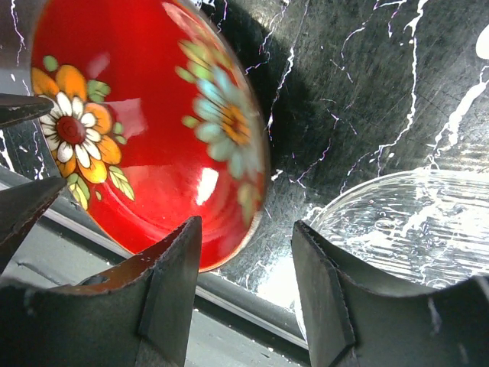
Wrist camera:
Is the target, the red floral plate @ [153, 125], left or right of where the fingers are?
left
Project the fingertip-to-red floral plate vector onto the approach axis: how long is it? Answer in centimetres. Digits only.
5.2
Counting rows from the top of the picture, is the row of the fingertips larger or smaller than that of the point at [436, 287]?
smaller
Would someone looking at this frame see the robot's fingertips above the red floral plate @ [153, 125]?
no
